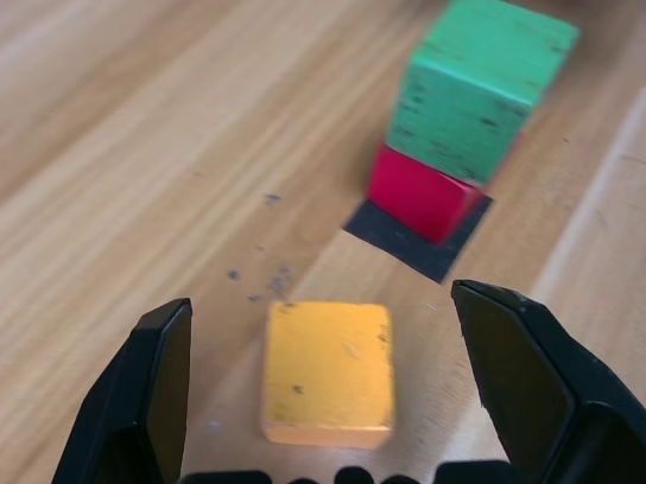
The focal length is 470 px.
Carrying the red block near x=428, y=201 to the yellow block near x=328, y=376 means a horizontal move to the left in the frame.
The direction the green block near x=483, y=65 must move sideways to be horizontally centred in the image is left.
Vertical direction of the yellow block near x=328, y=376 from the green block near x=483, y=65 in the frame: down
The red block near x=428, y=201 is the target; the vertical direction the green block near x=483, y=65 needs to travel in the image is down.
